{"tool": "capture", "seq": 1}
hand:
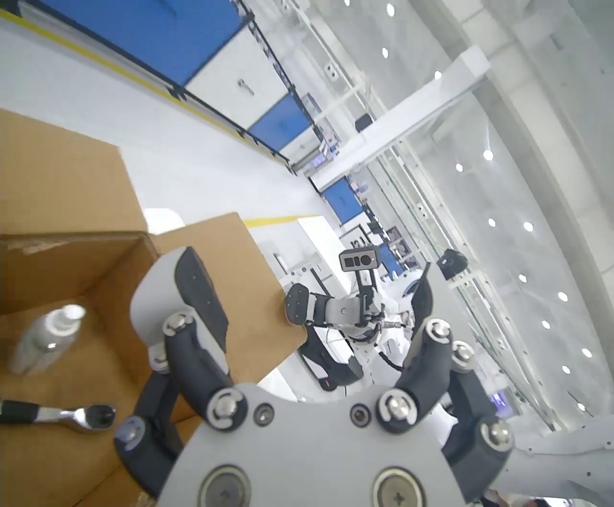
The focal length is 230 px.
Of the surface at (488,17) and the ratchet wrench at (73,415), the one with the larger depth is the surface at (488,17).
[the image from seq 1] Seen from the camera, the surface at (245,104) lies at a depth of 10.4 feet.
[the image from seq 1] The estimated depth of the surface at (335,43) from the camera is 22.7 feet.
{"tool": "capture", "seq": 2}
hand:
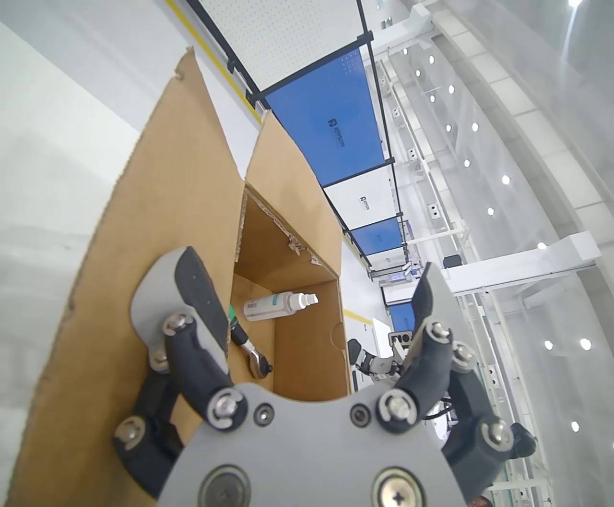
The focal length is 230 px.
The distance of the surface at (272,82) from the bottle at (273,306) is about 7.7 feet.
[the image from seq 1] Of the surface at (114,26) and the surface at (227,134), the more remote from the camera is the surface at (227,134).
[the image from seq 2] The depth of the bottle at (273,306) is 1.3 feet.
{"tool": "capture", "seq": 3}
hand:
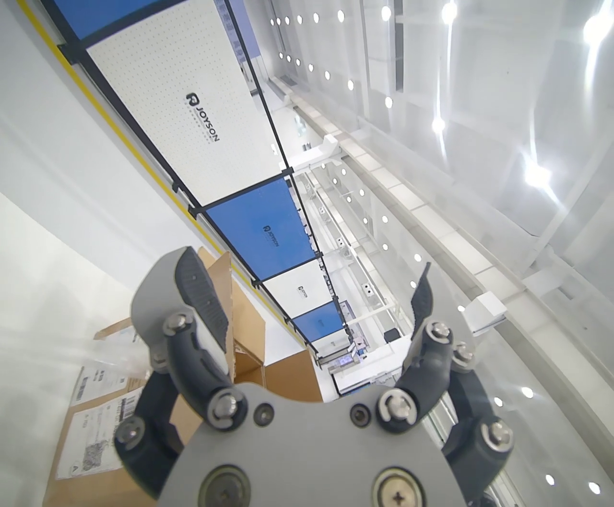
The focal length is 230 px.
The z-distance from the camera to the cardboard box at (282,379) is 1.7 feet.
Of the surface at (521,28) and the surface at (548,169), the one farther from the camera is the surface at (548,169).
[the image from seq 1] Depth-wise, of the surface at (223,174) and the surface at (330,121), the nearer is the surface at (223,174).
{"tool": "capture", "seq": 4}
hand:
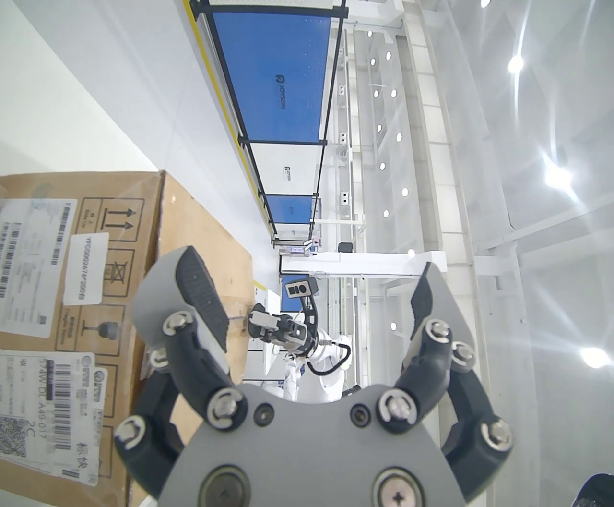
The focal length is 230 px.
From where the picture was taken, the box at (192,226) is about 0.7 feet away.
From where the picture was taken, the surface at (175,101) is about 5.0 feet away.
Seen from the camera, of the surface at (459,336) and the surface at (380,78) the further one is the surface at (380,78).
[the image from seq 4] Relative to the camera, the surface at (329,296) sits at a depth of 24.7 feet.
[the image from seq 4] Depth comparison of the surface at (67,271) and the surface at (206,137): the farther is the surface at (206,137).
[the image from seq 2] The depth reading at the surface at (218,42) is 5.7 feet.
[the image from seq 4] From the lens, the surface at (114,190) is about 0.5 feet away.
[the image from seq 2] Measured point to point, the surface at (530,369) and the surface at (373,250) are 21.2 feet apart.
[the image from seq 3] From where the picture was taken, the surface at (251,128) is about 6.8 feet away.
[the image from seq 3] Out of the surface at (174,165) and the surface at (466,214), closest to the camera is the surface at (174,165).
